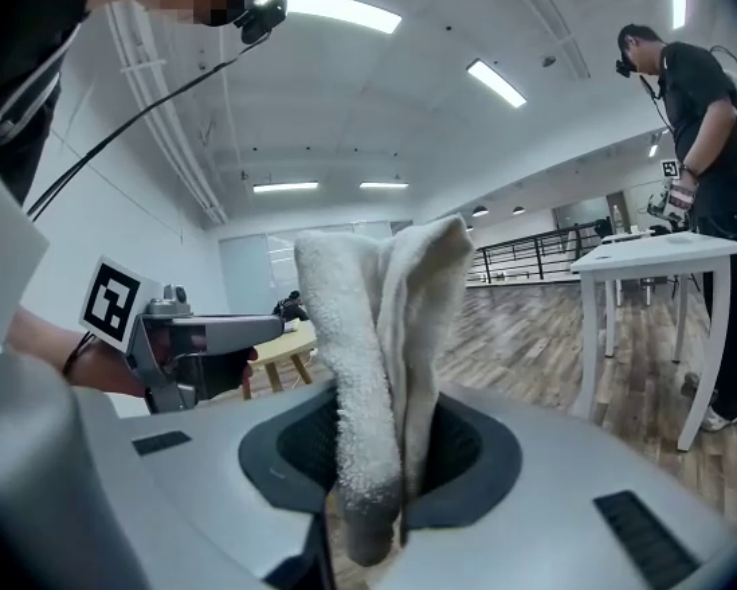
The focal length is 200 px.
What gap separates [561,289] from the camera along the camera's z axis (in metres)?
2.51

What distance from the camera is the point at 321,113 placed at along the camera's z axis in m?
2.60

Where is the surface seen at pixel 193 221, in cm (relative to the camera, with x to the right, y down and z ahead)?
(-337.0, -134.0, 308.9)

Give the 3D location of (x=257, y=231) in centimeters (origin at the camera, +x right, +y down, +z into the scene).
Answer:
(-256.2, -140.1, 420.6)

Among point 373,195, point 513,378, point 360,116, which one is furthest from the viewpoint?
point 373,195

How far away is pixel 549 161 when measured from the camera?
2385 mm

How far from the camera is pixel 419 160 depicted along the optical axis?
465.4 centimetres

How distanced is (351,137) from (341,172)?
3.545ft

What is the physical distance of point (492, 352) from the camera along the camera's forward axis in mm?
1576

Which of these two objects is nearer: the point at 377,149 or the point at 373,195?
the point at 377,149

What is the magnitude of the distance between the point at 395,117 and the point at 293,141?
198.9 centimetres

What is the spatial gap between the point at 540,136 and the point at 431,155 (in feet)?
8.80

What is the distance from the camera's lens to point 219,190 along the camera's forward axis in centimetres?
349.9

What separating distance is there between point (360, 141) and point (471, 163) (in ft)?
8.45

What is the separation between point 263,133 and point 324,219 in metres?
2.42

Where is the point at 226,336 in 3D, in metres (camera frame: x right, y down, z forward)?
(-0.116, 0.035, 0.148)

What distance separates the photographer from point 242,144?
9.173 feet

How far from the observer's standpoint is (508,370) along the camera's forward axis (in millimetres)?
1261

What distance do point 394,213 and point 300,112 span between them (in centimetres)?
371.5

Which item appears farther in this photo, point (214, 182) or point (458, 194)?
point (458, 194)

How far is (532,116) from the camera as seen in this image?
2255 mm

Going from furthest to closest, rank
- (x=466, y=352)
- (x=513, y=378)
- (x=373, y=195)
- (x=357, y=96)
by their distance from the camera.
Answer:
1. (x=373, y=195)
2. (x=357, y=96)
3. (x=466, y=352)
4. (x=513, y=378)

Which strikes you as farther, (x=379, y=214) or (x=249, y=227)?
(x=379, y=214)
